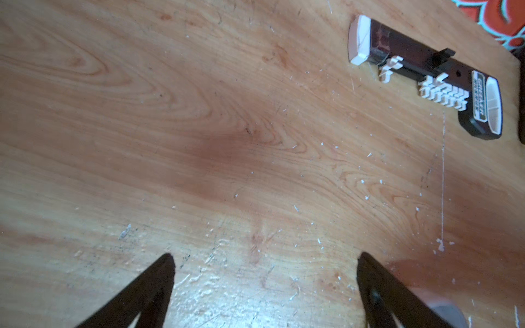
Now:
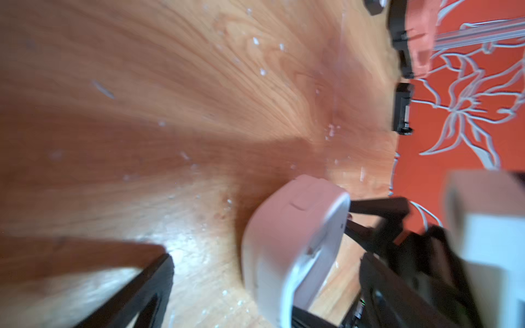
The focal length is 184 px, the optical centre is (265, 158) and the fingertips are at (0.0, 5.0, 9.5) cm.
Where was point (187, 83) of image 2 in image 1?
[324, 205]
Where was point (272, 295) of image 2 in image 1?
out of view
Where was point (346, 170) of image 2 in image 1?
[476, 298]
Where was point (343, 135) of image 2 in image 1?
[461, 253]
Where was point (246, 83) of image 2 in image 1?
[355, 204]
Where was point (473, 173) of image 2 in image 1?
out of view
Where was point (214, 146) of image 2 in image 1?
[333, 238]
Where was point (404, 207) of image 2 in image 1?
out of view
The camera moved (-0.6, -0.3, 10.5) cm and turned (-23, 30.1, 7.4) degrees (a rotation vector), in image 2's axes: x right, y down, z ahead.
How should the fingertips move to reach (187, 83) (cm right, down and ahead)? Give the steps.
In image 1: (324, 205)
Lens distortion: small, but non-square pixels can throw off triangulation
Depth by eye ≈ 8.9 cm
Right of the camera ≈ -3.8 cm
Down from the camera ≈ -3.4 cm
From the fingertips = (right, down, depth) − fingertips = (-3.8, -3.4, 8.9) − (0.0, 5.0, 9.5) = (-3.8, -8.4, -0.6) cm
Between the fingers? no
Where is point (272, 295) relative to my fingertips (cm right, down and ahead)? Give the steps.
In image 1: out of view, so can't triangulate
Depth by eye ≈ 11.2 cm
Right of the camera ≈ 0.4 cm
Down from the camera ≈ 7.8 cm
From the fingertips = (right, down, depth) − fingertips = (0.4, 7.8, 11.2) − (0.0, 5.0, 9.5) = (0.4, 2.8, 1.7) cm
Between the fingers? no
